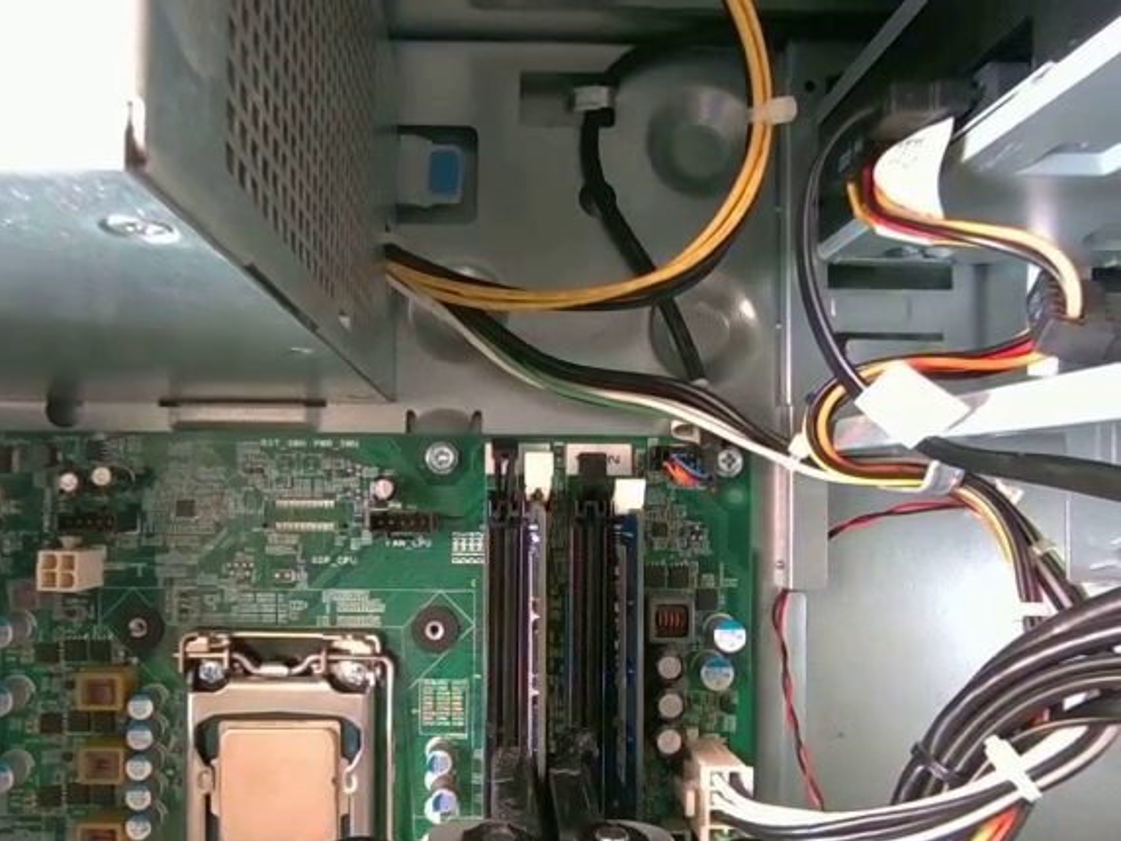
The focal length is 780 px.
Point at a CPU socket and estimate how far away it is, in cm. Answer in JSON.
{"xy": [288, 712], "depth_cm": 19.0}
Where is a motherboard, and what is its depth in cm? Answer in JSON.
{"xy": [184, 660], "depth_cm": 19.1}
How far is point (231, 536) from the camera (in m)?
0.195
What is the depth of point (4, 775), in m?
0.187
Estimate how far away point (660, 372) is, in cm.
20.5
